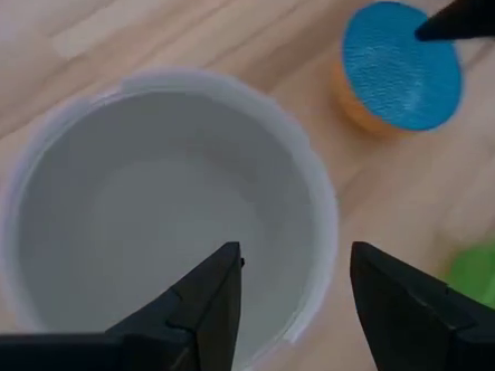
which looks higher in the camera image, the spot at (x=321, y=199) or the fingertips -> the spot at (x=321, y=199)
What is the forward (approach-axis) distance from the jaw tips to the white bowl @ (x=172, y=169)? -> 18.1 cm
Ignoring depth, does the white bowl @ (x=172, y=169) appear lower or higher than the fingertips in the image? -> higher
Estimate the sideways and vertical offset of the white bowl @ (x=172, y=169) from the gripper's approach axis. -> left by 8.7 cm, down by 2.4 cm
